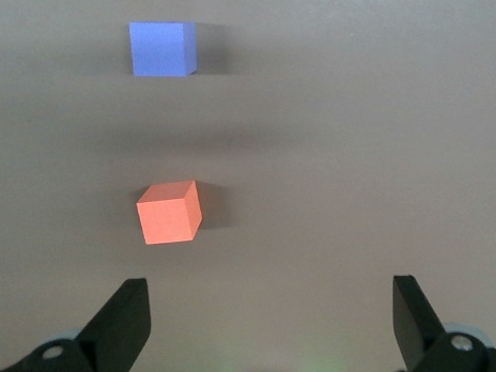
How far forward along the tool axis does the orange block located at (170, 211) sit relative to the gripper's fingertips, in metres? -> Roughly 0.352 m.
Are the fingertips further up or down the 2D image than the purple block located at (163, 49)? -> In the 2D image, the fingertips appear further down.
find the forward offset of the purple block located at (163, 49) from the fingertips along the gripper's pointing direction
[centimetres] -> I'd say 31.4 cm.
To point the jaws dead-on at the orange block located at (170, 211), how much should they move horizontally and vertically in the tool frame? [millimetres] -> It's 148 mm left and 80 mm down.
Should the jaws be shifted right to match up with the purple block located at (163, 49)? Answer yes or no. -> No
